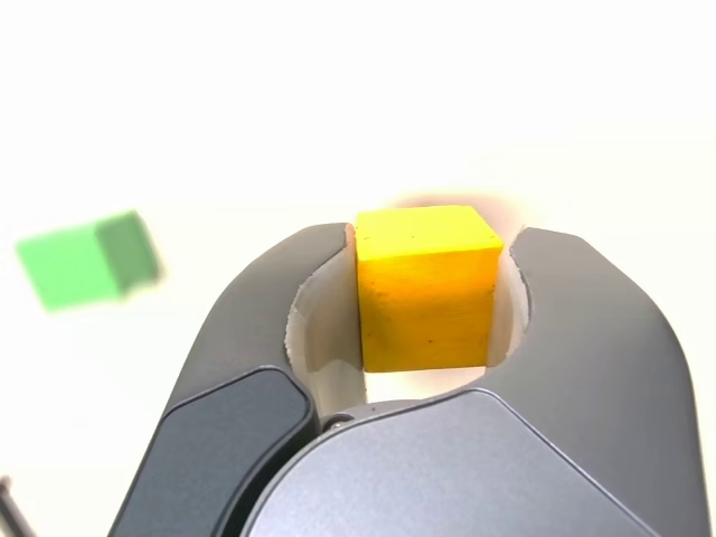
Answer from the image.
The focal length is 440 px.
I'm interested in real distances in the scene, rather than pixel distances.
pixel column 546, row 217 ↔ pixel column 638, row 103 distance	6.5 cm.
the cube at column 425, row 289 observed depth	11.0 cm.
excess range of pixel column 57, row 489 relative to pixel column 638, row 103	8.5 cm.
